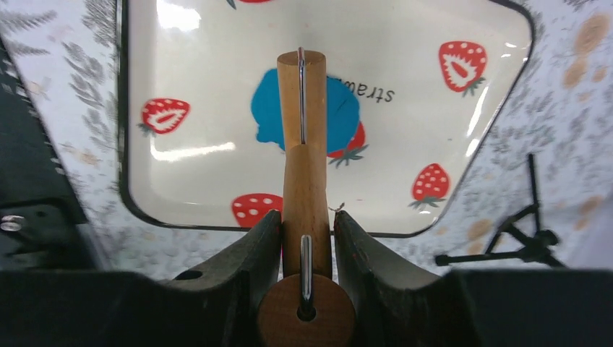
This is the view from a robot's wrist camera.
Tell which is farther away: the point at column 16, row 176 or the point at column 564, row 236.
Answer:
The point at column 564, row 236.
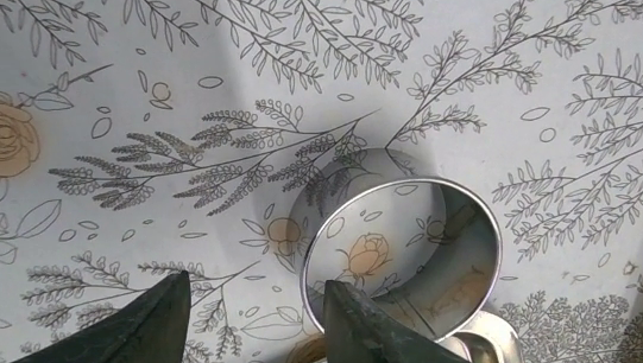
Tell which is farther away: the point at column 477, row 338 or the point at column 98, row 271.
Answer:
The point at column 477, row 338.
